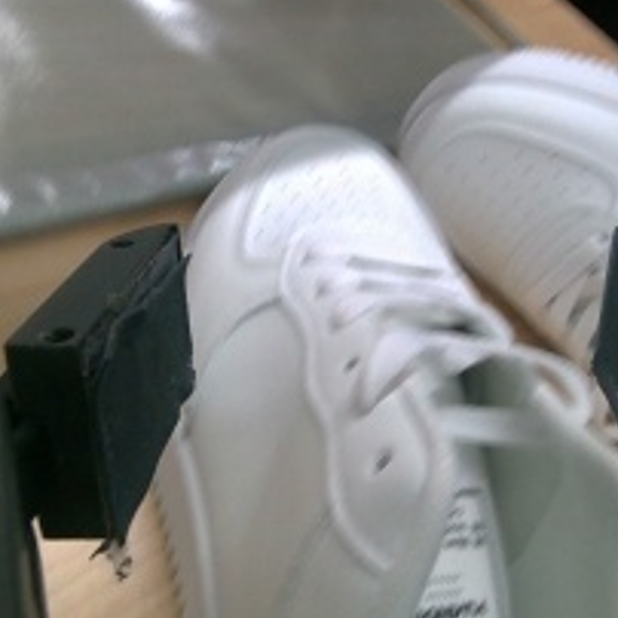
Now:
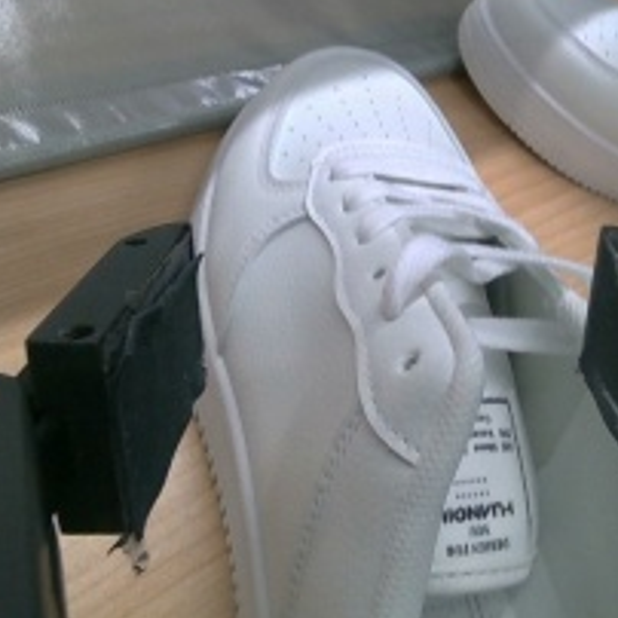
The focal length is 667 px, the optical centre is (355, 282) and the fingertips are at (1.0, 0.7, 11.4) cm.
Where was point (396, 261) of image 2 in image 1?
[369, 351]
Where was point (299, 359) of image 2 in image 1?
[266, 450]
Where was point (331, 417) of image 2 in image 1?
[300, 516]
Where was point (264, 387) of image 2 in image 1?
[230, 477]
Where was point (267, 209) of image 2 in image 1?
[241, 289]
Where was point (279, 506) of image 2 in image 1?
[242, 608]
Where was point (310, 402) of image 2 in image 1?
[277, 496]
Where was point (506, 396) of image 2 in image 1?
[479, 487]
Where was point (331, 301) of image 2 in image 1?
[302, 392]
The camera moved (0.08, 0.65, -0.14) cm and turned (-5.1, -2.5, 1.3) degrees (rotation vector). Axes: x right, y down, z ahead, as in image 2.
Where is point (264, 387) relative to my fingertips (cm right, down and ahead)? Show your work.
Same point in image 1: (230, 477)
Lens distortion: small
Without the rotation = (230, 477) rotated by (5.1, 2.5, -1.3) degrees = (266, 415)
Disparity in y = 415 − 387 = 28 px
Pixels from centre = 415 − 282 = 133 px
Depth = (focal length × move down − pixels from centre × move ahead) ÷ disparity = (667 × 0.65 − 133 × (-0.14)) ÷ 28 = (433.55 − (-18.62)) ÷ 28 = 452.17 ÷ 28 = 16.1 cm
Right of the camera = (x − centre x) × depth ÷ focal length = (264 − 355) × 16.1 ÷ 667 = -2.2 cm
Down from the camera = (y − centre y) × depth ÷ focal length = (387 − 282) × 16.1 ÷ 667 = 2.5 cm
From the fingertips = (right, down, depth) − fingertips = (-2.2, 2.5, 16.1) − (1.0, 0.7, 11.4) = (-3.2, 1.8, 4.7) cm
Between the fingers? no
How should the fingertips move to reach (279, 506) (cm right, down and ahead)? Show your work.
Same point in image 1: (242, 608)
Lens distortion: small
Without the rotation = (242, 608) rotated by (5.1, 2.5, -1.3) degrees = (282, 538)
Disparity in y = 538 − 506 = 32 px
Pixels from centre = 538 − 282 = 256 px
Depth = (focal length × move down − pixels from centre × move ahead) ÷ disparity = (667 × 0.65 − 256 × (-0.14)) ÷ 32 = (433.55 − (-35.84)) ÷ 32 = 469.39 ÷ 32 = 14.7 cm
Right of the camera = (x − centre x) × depth ÷ focal length = (279 − 355) × 14.7 ÷ 667 = -1.7 cm
Down from the camera = (y − centre y) × depth ÷ focal length = (506 − 282) × 14.7 ÷ 667 = 4.9 cm
From the fingertips = (right, down, depth) − fingertips = (-1.7, 4.9, 14.7) − (1.0, 0.7, 11.4) = (-2.7, 4.2, 3.3) cm
Between the fingers? no
